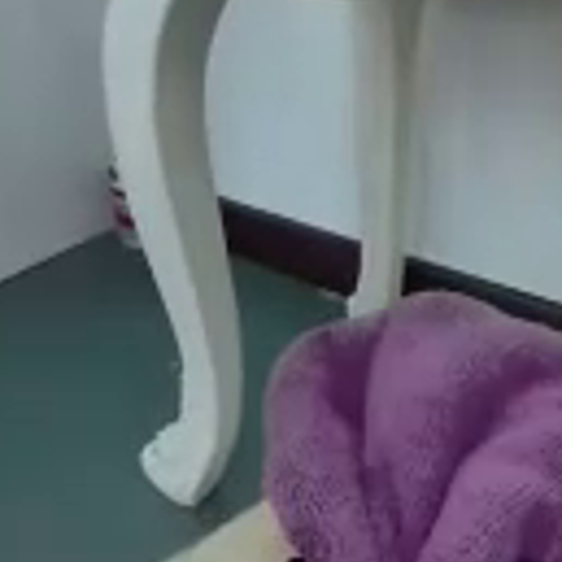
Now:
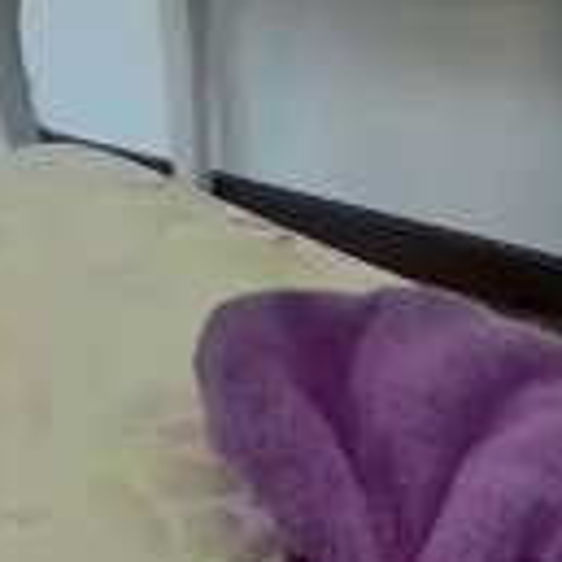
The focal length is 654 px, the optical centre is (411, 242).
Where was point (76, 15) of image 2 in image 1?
[242, 63]
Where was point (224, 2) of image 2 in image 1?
[430, 58]
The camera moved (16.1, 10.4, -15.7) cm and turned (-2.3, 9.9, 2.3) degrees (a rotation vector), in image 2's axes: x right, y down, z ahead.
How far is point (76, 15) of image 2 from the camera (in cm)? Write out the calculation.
Match in image 1: (242, 63)
Lens distortion: too large to triangulate
Depth ~ 105.1 cm
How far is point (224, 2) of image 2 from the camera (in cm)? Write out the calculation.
Match in image 1: (430, 58)
Lens distortion: too large to triangulate
Depth ~ 95.4 cm
